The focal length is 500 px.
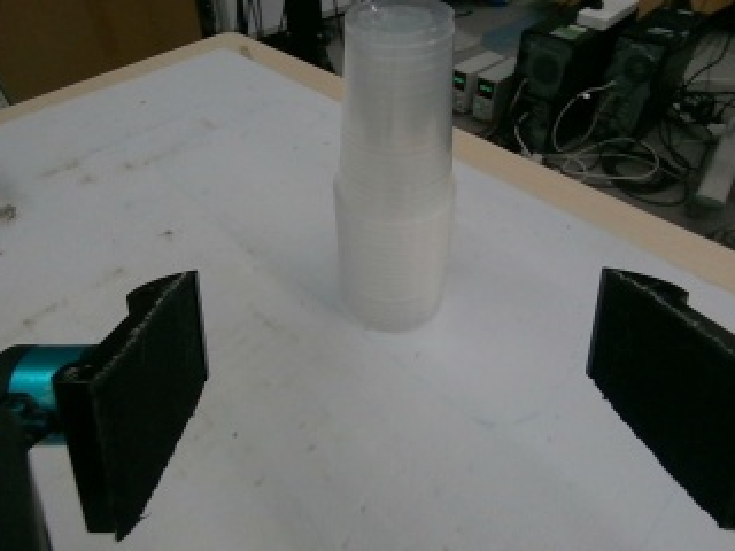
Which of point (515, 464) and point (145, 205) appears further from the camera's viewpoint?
point (145, 205)

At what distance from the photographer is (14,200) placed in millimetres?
431

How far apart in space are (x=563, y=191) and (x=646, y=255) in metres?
0.11

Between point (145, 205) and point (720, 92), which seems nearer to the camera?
point (145, 205)

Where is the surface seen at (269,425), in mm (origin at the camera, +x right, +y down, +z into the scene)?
(-56, 85, 281)

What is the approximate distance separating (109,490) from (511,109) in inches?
68.42

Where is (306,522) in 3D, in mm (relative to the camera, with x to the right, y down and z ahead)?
(-30, 122, 245)

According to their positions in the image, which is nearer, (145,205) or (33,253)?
(33,253)

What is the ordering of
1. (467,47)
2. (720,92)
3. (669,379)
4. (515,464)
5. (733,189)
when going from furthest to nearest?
(467,47), (720,92), (733,189), (515,464), (669,379)

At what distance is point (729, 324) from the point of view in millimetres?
332

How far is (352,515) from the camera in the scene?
248mm

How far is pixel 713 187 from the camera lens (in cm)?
140.2

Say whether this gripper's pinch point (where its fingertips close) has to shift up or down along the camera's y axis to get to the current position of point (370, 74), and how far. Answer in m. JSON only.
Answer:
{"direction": "up", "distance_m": 0.097}

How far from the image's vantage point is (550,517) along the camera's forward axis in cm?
24.8

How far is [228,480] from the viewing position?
0.26m

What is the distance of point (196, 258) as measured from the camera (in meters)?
0.38

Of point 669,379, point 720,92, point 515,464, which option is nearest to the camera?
point 669,379

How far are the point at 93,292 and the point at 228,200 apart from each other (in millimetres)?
134

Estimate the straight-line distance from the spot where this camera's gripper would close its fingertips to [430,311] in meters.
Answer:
0.22

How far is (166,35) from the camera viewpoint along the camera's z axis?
1.88 m

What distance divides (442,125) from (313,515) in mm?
204

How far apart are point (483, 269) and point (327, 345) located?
5.06 inches

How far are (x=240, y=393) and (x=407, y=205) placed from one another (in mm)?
148

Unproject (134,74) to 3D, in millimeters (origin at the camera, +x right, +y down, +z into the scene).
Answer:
(-316, -272, 658)

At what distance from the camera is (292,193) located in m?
0.43

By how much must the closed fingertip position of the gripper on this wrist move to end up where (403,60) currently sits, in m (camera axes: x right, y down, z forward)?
(0.012, -0.100, 0.105)

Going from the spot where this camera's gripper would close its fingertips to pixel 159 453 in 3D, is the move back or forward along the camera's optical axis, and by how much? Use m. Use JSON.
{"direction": "back", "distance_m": 0.034}
